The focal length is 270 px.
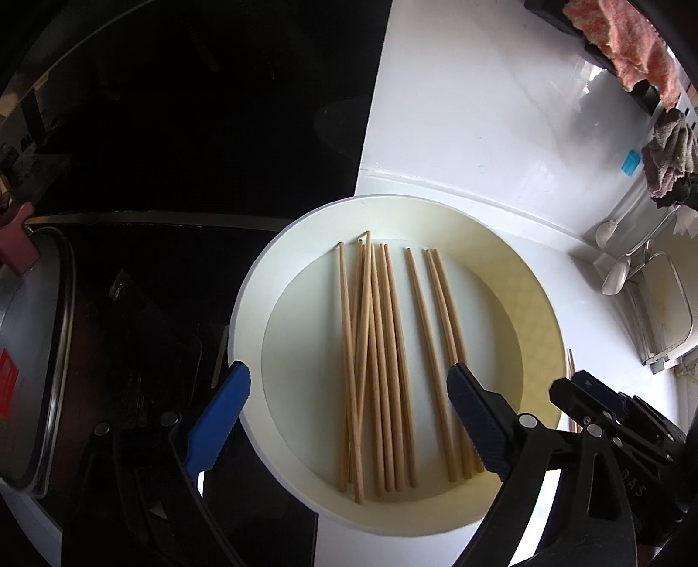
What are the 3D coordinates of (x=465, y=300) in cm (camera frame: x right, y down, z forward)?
(12.5, 1.0, 26.5)

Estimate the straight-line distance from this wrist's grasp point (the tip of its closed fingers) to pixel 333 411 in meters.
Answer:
0.09

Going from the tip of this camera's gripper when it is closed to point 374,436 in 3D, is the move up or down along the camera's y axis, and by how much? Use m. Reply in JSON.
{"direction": "down", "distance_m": 0.078}

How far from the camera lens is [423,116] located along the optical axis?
0.25m

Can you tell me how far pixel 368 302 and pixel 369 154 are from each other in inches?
7.68

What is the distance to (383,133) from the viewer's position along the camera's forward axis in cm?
27.9

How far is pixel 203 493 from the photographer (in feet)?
0.52

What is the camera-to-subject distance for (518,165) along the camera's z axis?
0.28 metres

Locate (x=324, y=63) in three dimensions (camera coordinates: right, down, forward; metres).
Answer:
(-0.018, -0.173, 0.149)

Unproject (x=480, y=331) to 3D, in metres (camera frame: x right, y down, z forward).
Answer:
(0.137, 0.041, 0.250)

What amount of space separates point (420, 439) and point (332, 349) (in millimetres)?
108

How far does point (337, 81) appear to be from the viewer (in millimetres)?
163

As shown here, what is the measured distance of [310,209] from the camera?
0.29 meters

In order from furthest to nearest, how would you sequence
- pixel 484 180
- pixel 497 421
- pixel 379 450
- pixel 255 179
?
pixel 484 180 → pixel 255 179 → pixel 379 450 → pixel 497 421

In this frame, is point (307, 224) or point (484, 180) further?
point (484, 180)

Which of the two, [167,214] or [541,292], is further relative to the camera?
[167,214]

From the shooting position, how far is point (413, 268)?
0.27 m

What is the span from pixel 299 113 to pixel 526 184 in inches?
12.78

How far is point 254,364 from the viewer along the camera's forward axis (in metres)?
0.19

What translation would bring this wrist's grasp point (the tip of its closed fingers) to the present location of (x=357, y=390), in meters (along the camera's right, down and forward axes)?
(0.008, 0.044, 0.070)

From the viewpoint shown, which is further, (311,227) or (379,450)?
(311,227)

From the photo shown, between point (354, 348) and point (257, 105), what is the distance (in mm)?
226

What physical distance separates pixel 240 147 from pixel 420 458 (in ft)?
1.06

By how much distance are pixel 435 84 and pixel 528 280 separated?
0.761ft

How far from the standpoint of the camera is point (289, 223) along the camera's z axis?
30.5cm

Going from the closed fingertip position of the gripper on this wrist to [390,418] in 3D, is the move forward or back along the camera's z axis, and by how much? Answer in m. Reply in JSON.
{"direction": "forward", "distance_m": 0.065}

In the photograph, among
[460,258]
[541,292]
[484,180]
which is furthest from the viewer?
[484,180]
